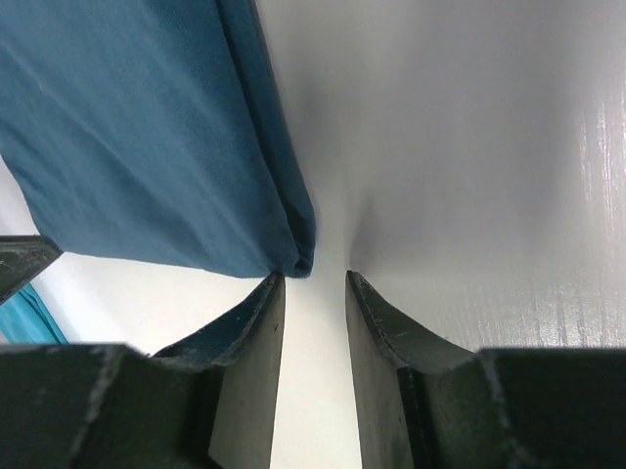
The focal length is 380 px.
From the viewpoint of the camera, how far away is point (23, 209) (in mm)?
367

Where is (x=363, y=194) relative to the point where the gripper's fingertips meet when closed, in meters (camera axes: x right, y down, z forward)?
(0.018, -0.030, -0.011)

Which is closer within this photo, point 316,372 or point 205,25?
point 205,25

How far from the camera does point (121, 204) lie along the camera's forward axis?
0.202m

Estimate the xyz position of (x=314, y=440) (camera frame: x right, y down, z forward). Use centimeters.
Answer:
(-0.1, 13.6, 24.5)

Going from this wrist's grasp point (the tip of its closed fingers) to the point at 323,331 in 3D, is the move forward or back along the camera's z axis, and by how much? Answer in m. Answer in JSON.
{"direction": "forward", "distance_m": 0.041}

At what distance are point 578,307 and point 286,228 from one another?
0.102 meters

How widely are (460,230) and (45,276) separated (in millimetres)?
467

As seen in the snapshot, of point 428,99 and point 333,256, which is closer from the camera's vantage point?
point 428,99

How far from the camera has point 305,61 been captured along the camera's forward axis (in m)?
0.128

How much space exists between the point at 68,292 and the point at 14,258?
166mm

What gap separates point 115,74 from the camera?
158 millimetres

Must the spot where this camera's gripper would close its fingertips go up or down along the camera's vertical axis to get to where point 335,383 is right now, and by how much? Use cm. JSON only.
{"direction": "down", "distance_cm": 6.5}

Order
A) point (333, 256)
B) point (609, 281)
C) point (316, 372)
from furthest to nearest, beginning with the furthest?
point (316, 372) > point (333, 256) > point (609, 281)

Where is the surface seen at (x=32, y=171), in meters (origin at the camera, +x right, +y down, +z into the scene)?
(-0.182, -0.038, 0.242)

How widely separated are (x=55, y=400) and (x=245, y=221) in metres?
0.123

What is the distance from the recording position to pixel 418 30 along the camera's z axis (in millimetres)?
106

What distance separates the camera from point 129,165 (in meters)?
0.186

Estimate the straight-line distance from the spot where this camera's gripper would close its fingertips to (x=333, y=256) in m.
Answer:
0.015

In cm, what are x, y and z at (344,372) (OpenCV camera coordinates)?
(1.5, 7.3, 19.6)

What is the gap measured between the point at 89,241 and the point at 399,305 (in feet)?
0.654

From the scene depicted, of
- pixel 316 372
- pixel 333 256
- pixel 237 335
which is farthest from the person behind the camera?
pixel 316 372

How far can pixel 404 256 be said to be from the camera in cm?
14.0

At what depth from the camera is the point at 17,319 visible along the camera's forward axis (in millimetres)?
494

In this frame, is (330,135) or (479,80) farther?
(330,135)

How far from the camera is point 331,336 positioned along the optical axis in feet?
0.619

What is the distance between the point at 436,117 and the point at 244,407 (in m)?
0.093
